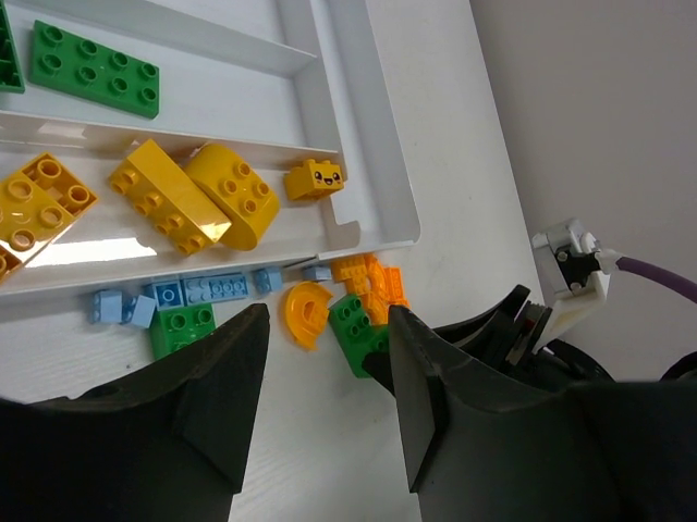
Operator: How far forward until the jaws are level with the shallow white plastic tray seen at (284,87)? Answer in meters.
Robot: Approximately 0.252 m.
Operator: Should the jaws be shifted right to match up with the thin green lego seen at (359,337)? Yes or no?
Robot: Yes.
Operator: How far across, left or right, is the green brick seen at (71,64) from the jaws? Answer in meters.
Robot: 0.143 m to the left.
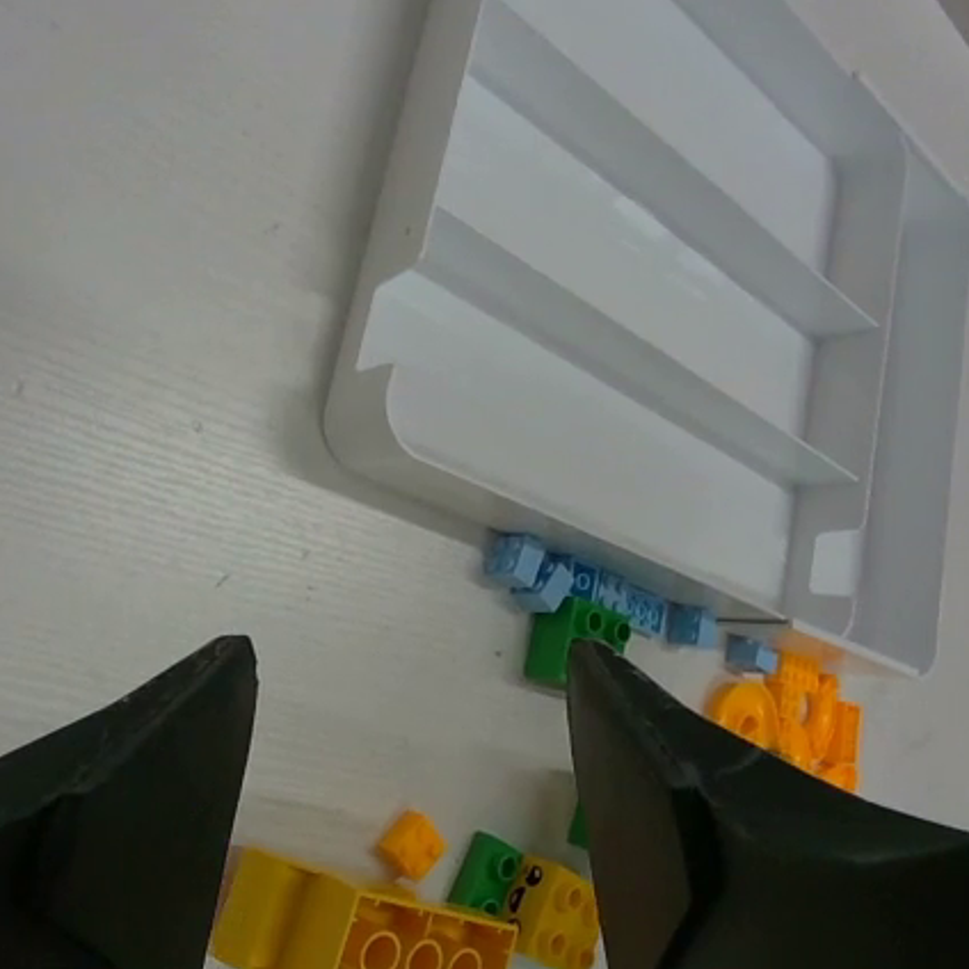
Operator: How far forward until the jaws are level with the white tray seen at (734,209)? Answer in meters.
Robot: Approximately 0.260 m.
Operator: Should the jaws be shifted right to match up with the white tray seen at (734,209)? Yes or no?
Robot: Yes.
Operator: How far across, left or right, is the green lego seen at (577,620) from the jaws? Answer in meters.
Robot: 0.050 m to the right.
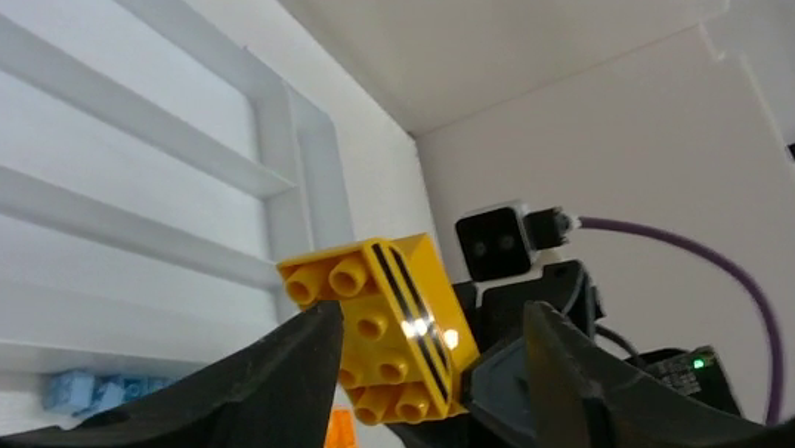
Operator: Should the jaws be shifted right to match up with the yellow lego seen at (408,351)? Yes or no?
Robot: No.
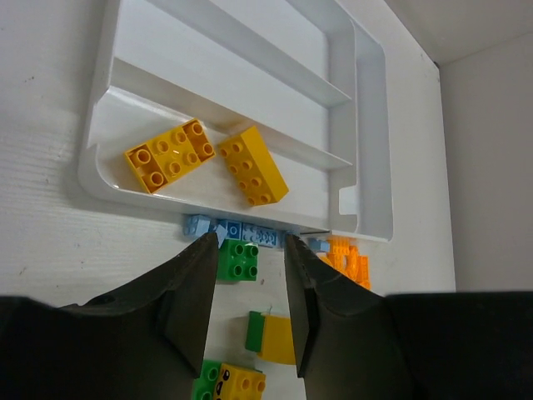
Operator: Should the jaws be shifted right to match up with the long yellow lego seen at (169,156)? Yes or no?
Robot: No.
